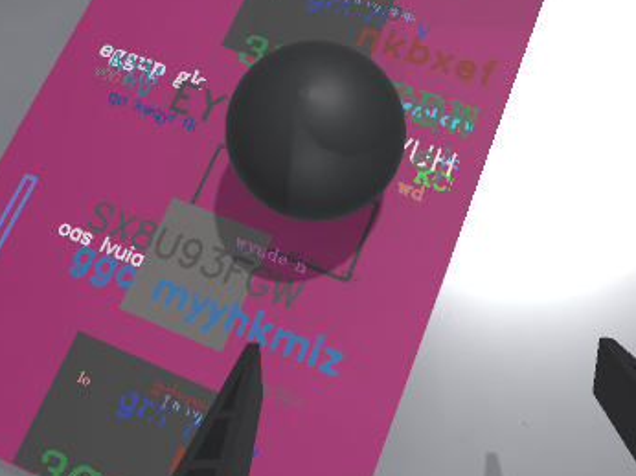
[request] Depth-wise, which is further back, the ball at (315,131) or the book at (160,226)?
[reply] the book
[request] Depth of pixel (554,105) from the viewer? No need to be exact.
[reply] around 9 inches
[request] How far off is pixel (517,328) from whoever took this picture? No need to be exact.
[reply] around 8 inches
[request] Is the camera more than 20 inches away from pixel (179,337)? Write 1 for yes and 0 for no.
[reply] 0
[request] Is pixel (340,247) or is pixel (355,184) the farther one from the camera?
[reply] pixel (340,247)
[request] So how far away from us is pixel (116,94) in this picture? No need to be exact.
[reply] around 9 inches
